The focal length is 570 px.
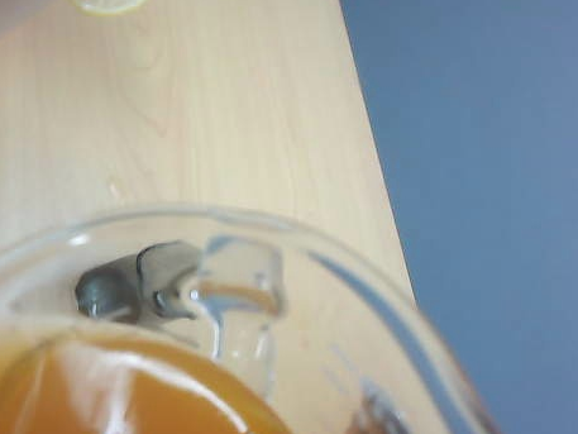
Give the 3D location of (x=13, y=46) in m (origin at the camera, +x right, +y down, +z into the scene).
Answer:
(-0.182, -0.113, 0.369)

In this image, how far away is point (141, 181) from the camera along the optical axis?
422 mm

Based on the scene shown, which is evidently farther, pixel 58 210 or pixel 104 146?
pixel 104 146

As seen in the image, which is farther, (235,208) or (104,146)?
(235,208)

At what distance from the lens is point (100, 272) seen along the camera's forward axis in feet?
1.686

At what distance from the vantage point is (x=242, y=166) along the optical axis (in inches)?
20.75

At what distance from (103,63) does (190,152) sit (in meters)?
0.098

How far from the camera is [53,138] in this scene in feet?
1.221

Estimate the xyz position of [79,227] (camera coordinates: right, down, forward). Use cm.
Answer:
(-13.5, 0.7, 36.7)

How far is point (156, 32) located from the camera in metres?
0.490

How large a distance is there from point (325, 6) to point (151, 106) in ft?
1.431

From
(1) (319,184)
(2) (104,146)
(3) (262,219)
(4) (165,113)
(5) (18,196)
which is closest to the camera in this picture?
(5) (18,196)

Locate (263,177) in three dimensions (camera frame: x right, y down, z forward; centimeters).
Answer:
(-2.4, -3.8, 54.8)

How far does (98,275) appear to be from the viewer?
1.675 ft

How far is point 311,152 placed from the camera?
0.636 metres

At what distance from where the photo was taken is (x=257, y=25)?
63.2 centimetres

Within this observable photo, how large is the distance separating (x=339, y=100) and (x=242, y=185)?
0.272m

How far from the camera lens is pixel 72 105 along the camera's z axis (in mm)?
393

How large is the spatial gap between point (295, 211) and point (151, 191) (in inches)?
7.22

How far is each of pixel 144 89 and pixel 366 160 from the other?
0.359 metres

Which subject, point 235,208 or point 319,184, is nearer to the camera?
point 235,208

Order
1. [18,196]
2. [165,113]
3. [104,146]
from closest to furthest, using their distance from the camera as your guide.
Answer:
[18,196]
[104,146]
[165,113]

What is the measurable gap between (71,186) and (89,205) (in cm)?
1.7
